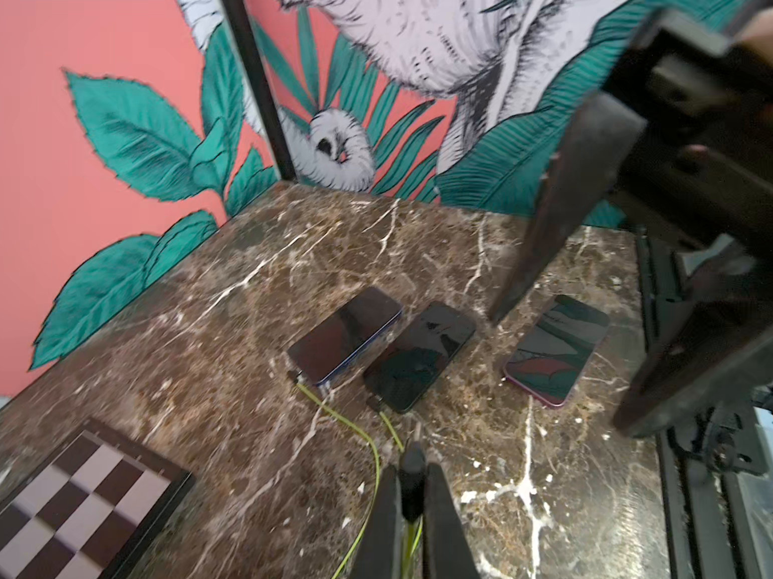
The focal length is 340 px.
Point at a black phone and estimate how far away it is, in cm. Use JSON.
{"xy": [412, 361], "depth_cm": 40.3}
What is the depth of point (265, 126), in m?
0.747
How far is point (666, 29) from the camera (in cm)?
9.7
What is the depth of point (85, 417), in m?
0.391
